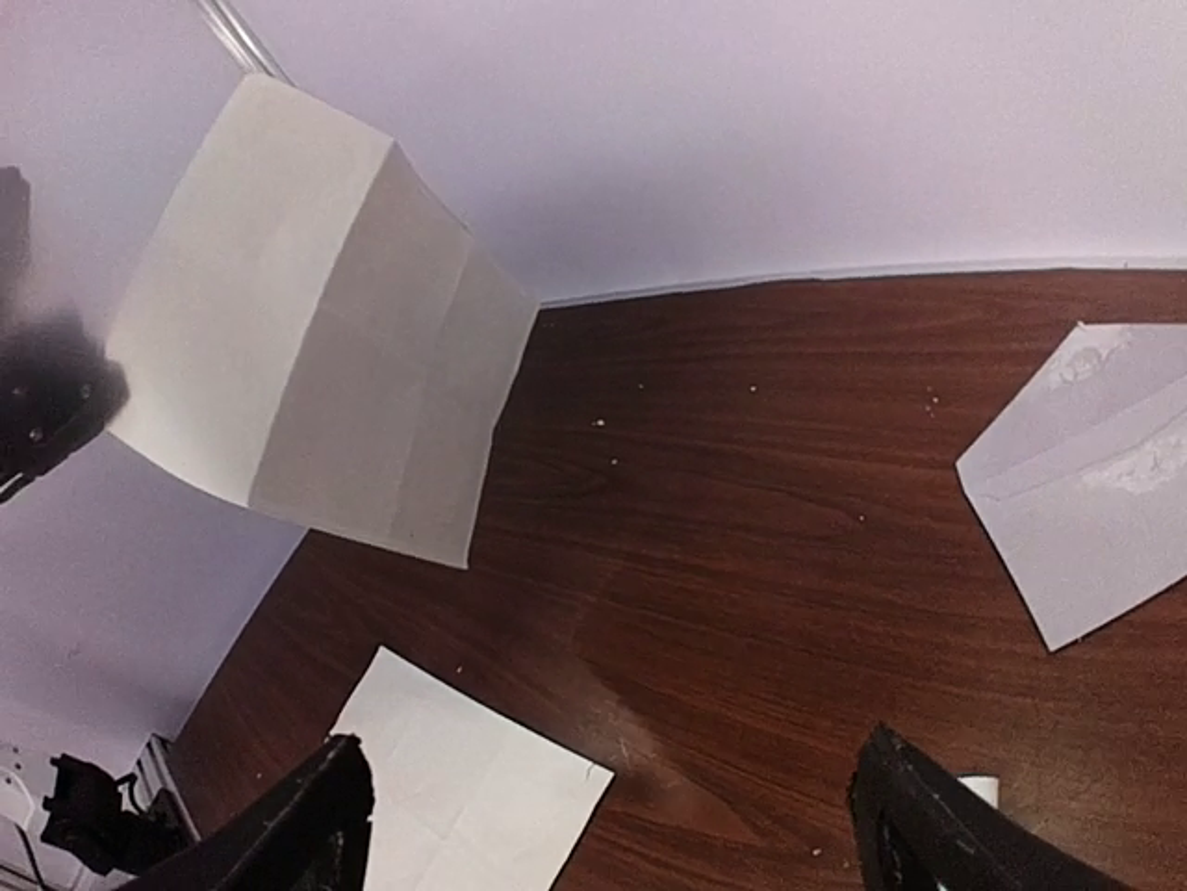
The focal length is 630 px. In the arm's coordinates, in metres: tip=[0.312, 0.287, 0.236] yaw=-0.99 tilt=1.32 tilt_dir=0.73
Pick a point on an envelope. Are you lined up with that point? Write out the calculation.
Envelope: pixel (1072, 481)
Going straight down, the gripper lands at: (856, 889)
Offset right in the image ~ 0.175 m
Offset up in the image ~ 0.166 m
Image right, in the arm's axes = (cos(yaw), sin(yaw)) = (cos(-0.99), sin(-0.99)) = (0.549, -0.836)
Image up, in the arm's axes = (-sin(yaw), cos(yaw)) = (0.836, 0.549)
Move = offset right * image right + offset up * image up = 0.175 * (0.549, -0.836) + 0.166 * (0.836, 0.549) = (0.235, -0.055) m
Target = tip + move = (0.312, 0.287) + (0.235, -0.055) = (0.547, 0.232) m
Distance to move = sqrt(0.235**2 + (-0.055)**2) = 0.241 m
Lined up (within 0.02 m)? 0.241 >= 0.02, so no
